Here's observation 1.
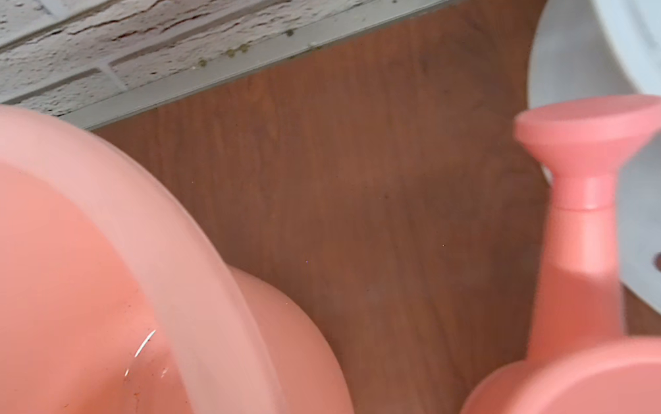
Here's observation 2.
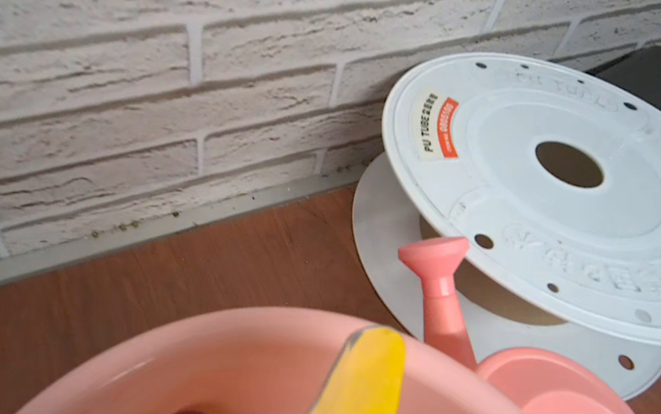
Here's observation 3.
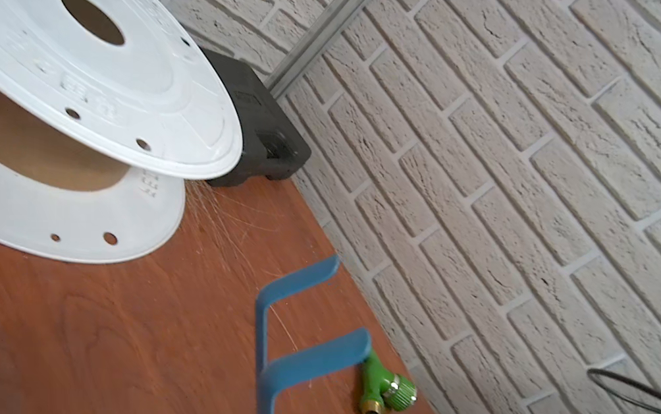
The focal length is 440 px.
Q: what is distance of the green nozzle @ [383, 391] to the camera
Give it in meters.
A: 0.522 m.
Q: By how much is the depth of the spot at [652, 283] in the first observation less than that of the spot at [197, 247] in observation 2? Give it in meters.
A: 0.139 m.
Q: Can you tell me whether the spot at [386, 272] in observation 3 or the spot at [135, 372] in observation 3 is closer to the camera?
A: The spot at [135, 372] in observation 3.
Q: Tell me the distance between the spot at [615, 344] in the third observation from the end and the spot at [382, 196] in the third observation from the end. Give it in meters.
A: 0.166 m.
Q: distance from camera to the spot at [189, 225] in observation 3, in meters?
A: 0.432 m.
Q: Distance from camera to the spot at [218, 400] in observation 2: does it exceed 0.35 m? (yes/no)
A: No.
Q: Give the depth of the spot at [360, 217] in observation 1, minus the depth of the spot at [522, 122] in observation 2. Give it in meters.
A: -0.125 m.
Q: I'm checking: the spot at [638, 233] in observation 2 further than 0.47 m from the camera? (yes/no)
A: No.
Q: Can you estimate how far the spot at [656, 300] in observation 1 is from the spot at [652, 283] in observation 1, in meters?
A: 0.008 m.
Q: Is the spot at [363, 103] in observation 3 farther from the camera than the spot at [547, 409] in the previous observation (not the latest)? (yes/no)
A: Yes.
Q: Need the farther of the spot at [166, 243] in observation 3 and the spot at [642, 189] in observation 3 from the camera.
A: The spot at [642, 189] in observation 3.
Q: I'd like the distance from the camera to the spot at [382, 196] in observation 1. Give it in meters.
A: 0.294 m.
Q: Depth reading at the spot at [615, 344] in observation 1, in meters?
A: 0.143 m.
